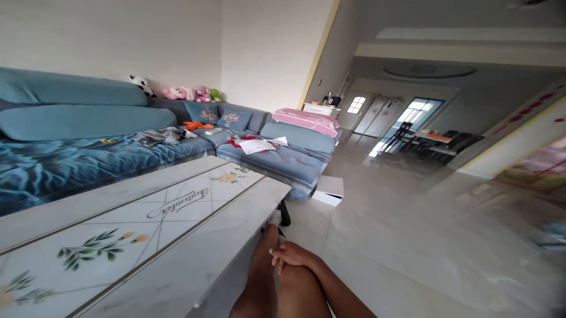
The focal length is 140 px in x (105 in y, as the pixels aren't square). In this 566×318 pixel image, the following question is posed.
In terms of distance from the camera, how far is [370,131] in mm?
5661

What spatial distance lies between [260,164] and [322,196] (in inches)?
25.40

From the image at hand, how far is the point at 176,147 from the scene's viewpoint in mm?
1085

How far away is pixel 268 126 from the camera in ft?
5.311

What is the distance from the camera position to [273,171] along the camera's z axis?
1.100m

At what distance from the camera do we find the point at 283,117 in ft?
5.048

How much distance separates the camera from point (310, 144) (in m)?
1.453

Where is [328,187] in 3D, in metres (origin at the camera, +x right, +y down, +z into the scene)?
(0.475, 0.360, 1.255)

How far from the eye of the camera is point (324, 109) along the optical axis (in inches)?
63.89

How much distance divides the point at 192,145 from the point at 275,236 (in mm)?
1068

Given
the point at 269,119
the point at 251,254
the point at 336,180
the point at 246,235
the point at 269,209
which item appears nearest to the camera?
the point at 246,235

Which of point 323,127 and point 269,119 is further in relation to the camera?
point 269,119

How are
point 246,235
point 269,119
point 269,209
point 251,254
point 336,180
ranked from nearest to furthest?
point 246,235 < point 269,209 < point 251,254 < point 336,180 < point 269,119

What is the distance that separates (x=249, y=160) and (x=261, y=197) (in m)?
0.623

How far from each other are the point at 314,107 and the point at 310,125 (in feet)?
1.339

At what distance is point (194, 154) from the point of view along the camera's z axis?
1.132 metres

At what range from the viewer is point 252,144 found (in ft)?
4.024

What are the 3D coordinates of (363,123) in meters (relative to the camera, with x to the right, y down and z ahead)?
(3.574, -1.856, 5.633)

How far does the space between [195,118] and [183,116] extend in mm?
146

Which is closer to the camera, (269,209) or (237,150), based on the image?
(269,209)

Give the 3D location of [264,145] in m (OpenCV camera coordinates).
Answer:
(-0.108, -0.144, 1.220)

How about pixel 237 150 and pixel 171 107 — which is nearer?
pixel 237 150

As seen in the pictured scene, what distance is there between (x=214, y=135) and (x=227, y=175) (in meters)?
0.920
